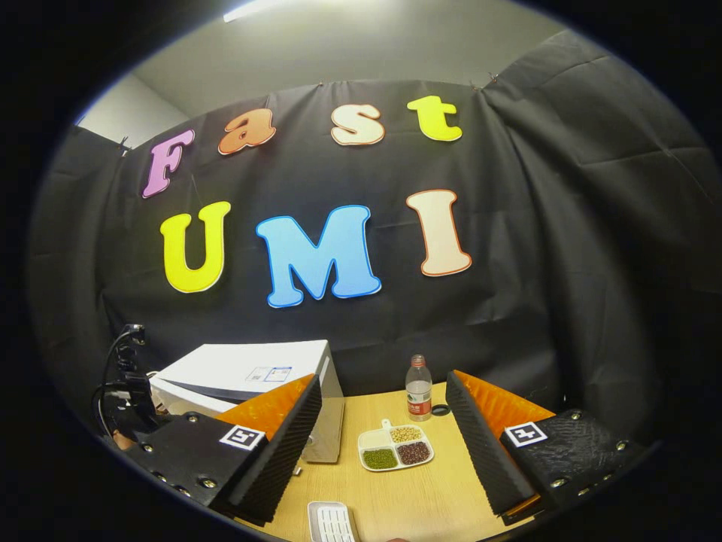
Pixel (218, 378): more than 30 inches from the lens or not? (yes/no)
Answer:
No
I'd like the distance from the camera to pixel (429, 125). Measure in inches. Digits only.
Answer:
27.0
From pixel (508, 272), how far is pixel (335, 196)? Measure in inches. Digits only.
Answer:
23.2
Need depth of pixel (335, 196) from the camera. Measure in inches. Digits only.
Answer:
26.3
